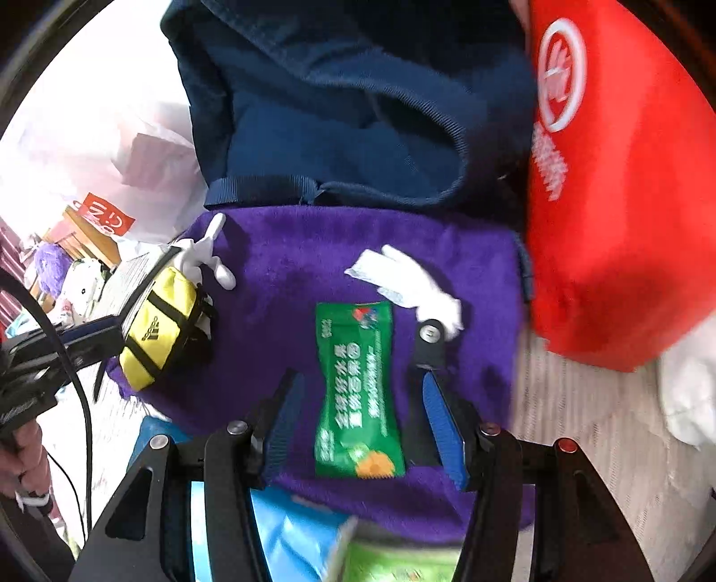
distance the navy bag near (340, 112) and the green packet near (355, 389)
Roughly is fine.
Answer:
~25 cm.
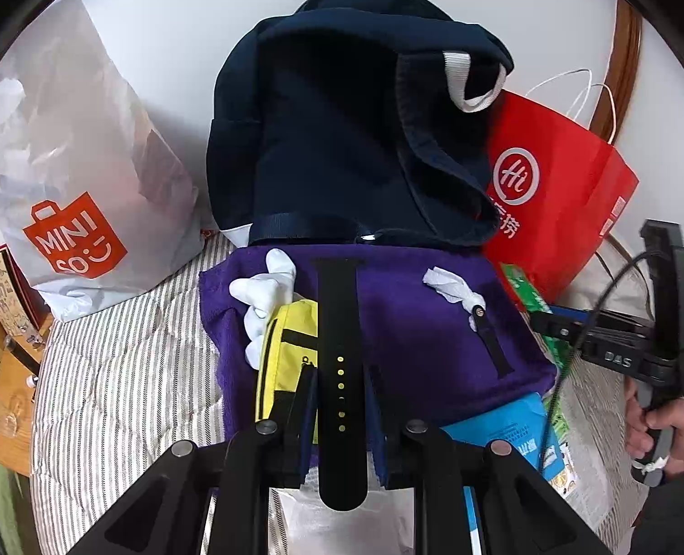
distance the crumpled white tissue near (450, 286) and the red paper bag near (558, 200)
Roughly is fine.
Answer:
~18 cm.
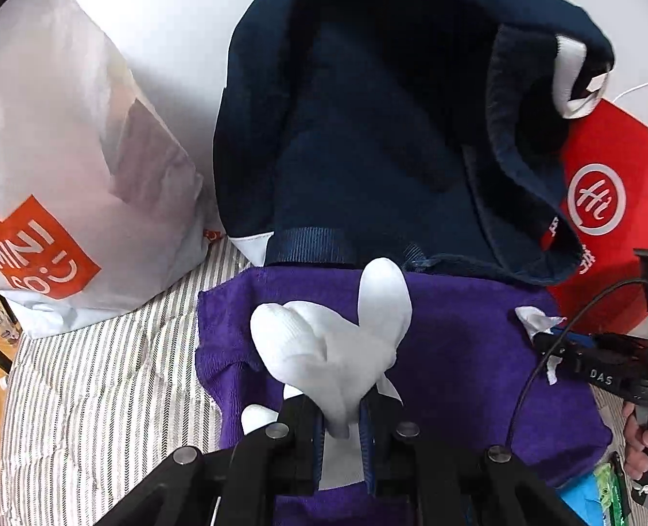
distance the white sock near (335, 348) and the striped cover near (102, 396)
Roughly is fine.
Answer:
~21 cm.
